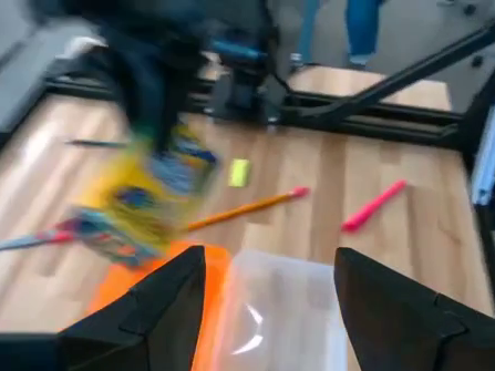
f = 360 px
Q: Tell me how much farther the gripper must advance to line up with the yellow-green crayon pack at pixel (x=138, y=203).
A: Around 5.2 inches.
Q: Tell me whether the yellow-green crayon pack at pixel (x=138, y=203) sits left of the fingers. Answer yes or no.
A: Yes.
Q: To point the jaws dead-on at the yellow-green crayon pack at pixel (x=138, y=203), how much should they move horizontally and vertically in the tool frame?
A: 3.2 inches to the left; 1.1 inches down.
